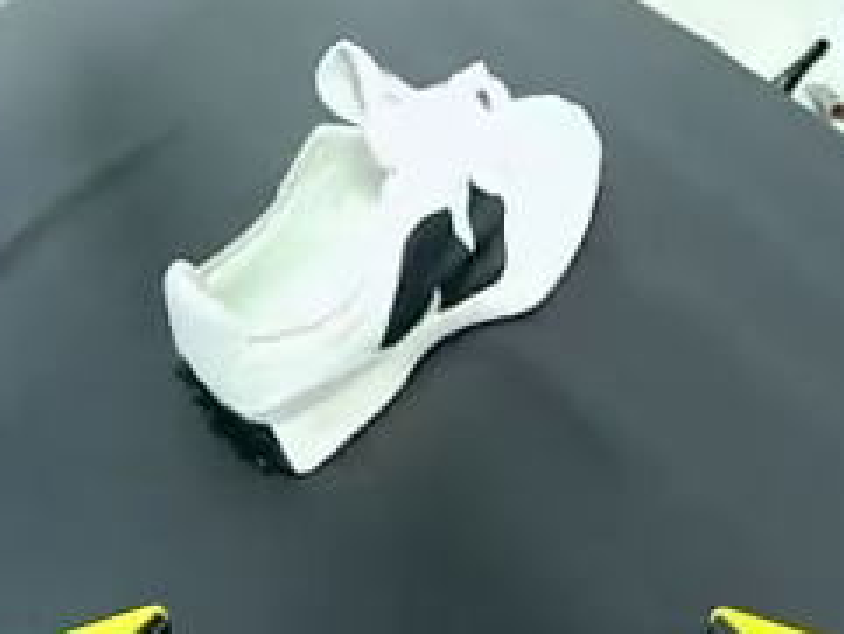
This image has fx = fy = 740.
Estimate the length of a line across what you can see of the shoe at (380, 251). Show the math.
Real span ≈ 24.9 cm
Edges: (238, 447), (503, 85)
Span in pixels = sqrt((503 - 238)^2 + (447 - 85)^2) = 449 px
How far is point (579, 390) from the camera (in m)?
0.39
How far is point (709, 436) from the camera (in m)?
0.36
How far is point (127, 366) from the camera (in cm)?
42.3
